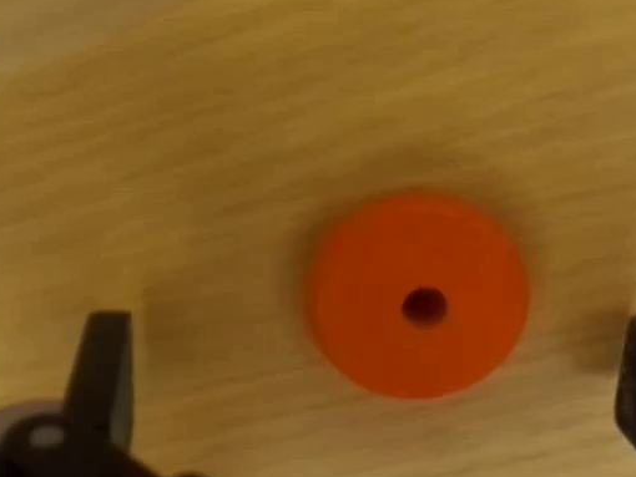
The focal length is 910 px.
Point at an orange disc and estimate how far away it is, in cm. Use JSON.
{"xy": [417, 274], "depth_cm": 15.7}
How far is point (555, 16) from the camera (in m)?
0.149
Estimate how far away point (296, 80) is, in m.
0.154
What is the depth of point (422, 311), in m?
0.162
